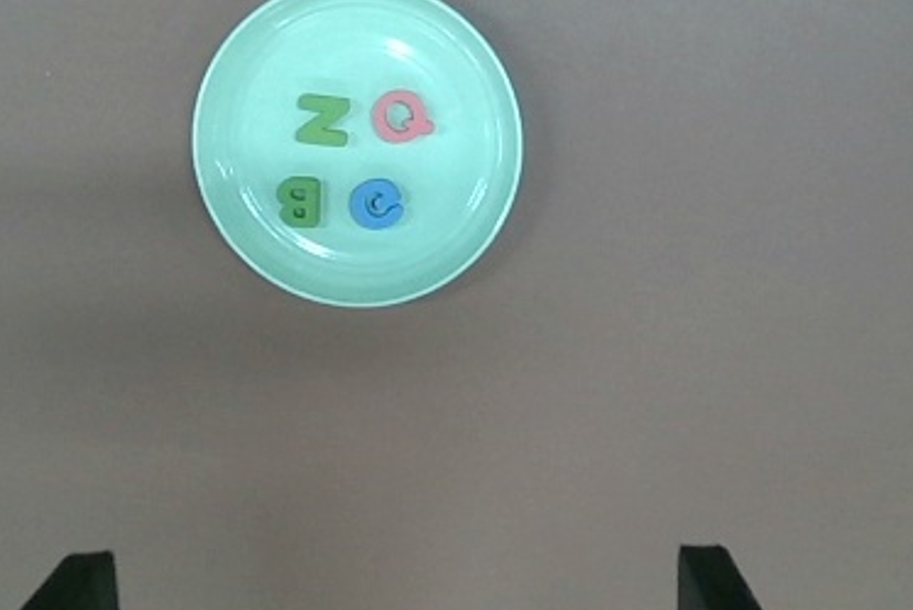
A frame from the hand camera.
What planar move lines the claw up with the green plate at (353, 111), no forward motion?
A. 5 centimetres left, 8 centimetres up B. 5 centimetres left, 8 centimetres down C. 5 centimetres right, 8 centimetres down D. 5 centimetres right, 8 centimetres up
A.
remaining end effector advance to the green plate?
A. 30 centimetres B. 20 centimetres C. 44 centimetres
C.
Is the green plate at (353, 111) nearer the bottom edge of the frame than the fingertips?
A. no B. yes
A.
